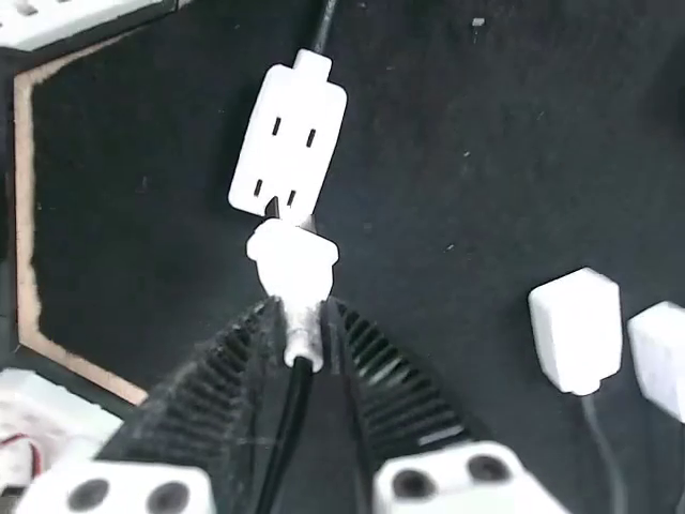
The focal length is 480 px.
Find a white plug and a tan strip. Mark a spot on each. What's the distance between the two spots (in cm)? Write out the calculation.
White plug: pixel (574, 307), depth ~ 19.9 cm
Tan strip: pixel (32, 337), depth ~ 18.6 cm
Gap across the image ~ 21.3 cm
Depth gap = 19.9 - 18.6 = 1.3 cm
Total distance = sqrt(gap across the image**2 + depth gap**2) = sqrt(21.3**2 + 1.3**2) = 21.3 cm
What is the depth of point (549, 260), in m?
0.211
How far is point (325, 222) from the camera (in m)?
0.190
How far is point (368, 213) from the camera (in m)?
0.192
